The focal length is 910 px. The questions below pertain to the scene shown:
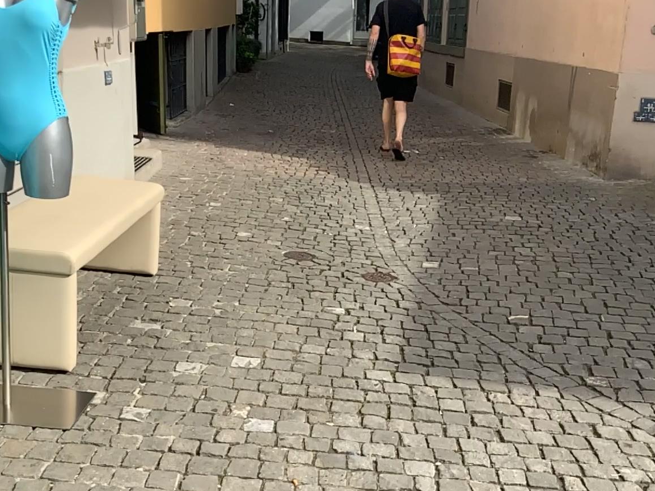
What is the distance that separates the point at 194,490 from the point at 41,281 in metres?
1.11

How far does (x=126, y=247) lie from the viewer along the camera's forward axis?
14.6 feet

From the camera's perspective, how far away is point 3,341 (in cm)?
313

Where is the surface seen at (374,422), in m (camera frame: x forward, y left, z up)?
(3.23, -0.17, -0.63)

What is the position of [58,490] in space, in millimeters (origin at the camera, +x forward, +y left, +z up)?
(2583, 774, -705)

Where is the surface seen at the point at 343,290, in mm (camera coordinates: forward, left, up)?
(4771, -87, -237)

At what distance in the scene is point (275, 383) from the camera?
11.5 feet

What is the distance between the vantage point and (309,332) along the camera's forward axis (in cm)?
410

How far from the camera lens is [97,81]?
194 inches

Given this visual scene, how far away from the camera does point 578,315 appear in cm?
456

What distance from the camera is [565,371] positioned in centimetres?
385

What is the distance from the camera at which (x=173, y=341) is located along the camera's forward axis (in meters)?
3.82

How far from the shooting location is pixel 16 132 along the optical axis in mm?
2792
